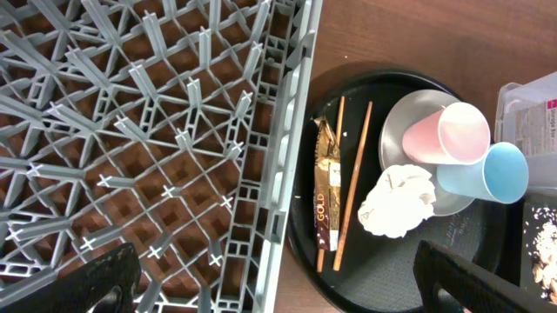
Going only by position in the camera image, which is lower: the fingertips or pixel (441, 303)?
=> pixel (441, 303)
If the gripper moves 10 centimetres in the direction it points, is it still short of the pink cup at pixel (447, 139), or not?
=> yes
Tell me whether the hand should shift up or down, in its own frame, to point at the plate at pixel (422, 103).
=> down
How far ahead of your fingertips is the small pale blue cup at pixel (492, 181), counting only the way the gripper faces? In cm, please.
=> 24.2 centimetres
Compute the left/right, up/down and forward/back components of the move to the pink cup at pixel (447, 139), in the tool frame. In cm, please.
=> right by 20.3 centimetres / down by 5.7 centimetres / forward by 24.2 centimetres
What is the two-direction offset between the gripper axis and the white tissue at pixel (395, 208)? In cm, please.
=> right by 14.5 centimetres / down by 14.0 centimetres
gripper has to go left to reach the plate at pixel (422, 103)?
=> no
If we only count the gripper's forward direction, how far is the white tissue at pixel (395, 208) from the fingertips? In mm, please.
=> 217 millimetres
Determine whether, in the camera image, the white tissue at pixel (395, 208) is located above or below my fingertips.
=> above
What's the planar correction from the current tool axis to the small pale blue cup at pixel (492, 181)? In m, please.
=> right by 0.276 metres / down by 0.115 metres
